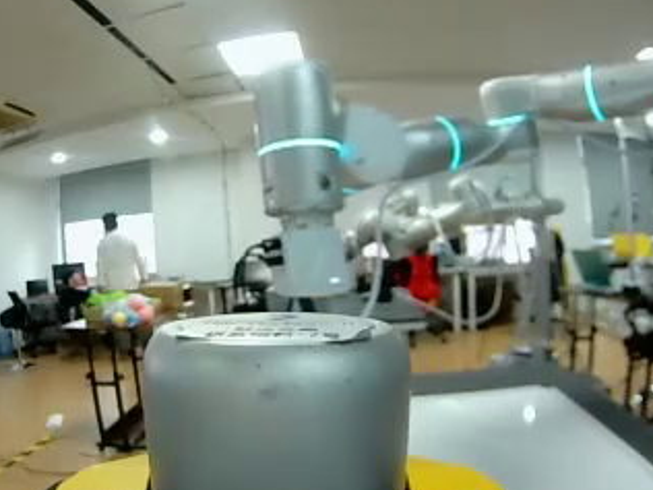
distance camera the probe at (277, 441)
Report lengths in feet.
0.2

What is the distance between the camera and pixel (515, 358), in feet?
7.6

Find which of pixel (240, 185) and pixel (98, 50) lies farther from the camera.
pixel (240, 185)

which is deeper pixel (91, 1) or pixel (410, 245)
pixel (91, 1)

